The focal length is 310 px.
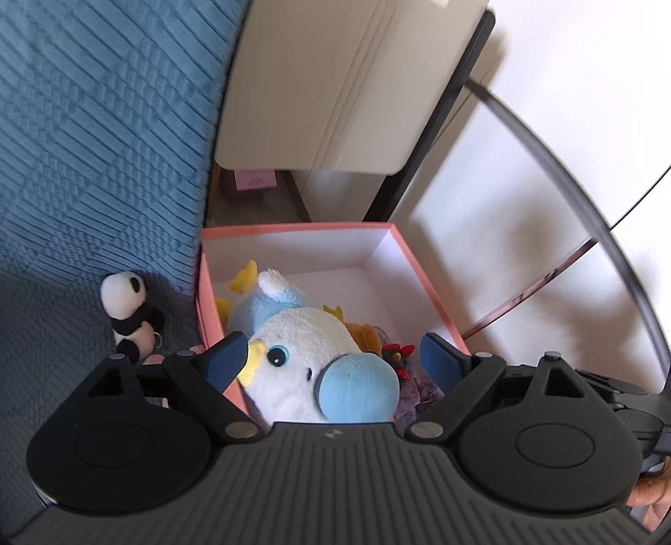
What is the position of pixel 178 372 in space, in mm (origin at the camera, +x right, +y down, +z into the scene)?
(-48, 30, 83)

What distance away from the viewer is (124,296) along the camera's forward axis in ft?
0.99

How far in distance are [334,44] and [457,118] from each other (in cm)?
33.8

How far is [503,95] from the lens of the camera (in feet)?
1.42

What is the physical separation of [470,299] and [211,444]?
0.54 metres

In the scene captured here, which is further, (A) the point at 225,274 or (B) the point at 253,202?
(B) the point at 253,202

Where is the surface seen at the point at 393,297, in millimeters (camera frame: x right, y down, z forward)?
(93, 42, 518)

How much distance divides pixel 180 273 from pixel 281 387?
191 millimetres

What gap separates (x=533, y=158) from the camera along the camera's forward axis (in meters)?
0.40

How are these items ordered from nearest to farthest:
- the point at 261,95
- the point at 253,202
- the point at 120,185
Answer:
the point at 120,185 < the point at 261,95 < the point at 253,202

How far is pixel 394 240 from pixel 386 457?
47.2cm

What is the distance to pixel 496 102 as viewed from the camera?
1.468 ft

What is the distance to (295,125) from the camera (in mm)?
342

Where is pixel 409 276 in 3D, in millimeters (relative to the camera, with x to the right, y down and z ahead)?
(114, 8, 486)

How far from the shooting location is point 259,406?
0.831ft

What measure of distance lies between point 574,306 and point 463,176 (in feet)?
0.99

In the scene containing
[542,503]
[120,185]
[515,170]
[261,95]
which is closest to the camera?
[542,503]

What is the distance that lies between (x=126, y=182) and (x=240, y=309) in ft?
0.61

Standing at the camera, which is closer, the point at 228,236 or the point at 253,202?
the point at 228,236

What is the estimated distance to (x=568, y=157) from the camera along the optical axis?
0.35m

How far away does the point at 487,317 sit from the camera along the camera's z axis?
1.629 ft

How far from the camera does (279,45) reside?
0.833 ft

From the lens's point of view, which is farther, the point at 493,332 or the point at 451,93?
the point at 493,332
